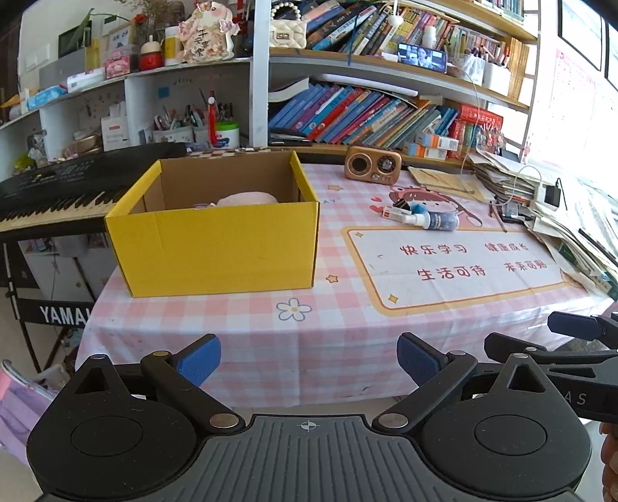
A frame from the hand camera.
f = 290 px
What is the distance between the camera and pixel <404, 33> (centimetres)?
Close to 62.3 centimetres.

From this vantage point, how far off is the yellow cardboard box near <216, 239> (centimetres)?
Maybe 29.3 centimetres.

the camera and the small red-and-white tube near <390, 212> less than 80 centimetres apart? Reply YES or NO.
YES.

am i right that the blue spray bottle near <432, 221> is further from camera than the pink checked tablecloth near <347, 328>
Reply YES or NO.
YES.

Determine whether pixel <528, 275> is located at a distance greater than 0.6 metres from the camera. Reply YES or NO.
NO.

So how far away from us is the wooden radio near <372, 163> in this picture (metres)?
About 0.652 metres.

